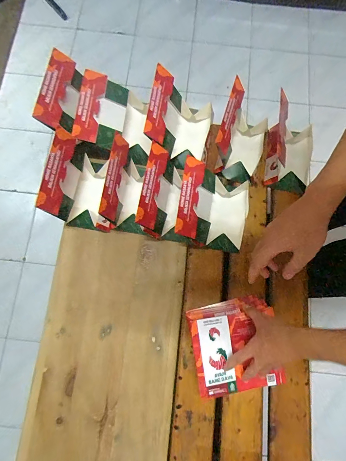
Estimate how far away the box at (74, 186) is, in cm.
56.9
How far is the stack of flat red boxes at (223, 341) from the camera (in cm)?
55.7
